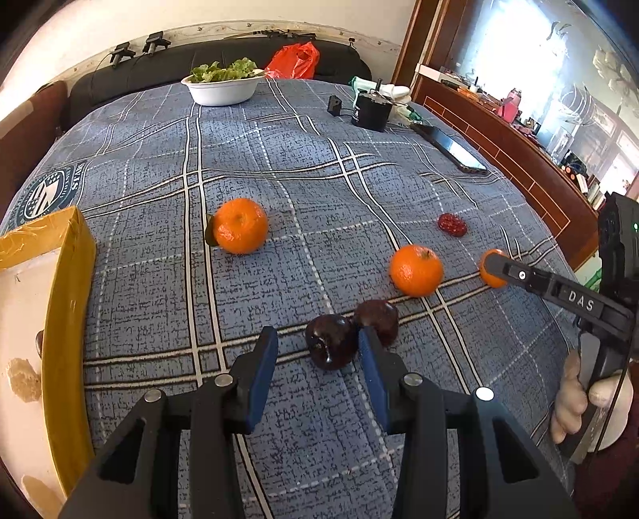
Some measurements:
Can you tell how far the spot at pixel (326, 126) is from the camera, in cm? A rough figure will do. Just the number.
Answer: 29
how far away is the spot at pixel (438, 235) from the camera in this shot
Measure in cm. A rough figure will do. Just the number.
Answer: 21
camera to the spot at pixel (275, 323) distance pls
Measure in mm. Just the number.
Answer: 139
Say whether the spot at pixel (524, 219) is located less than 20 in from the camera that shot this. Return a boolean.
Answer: True
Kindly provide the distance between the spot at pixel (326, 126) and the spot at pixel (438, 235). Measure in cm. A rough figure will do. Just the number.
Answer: 21
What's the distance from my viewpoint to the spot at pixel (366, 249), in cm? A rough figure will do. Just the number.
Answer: 19
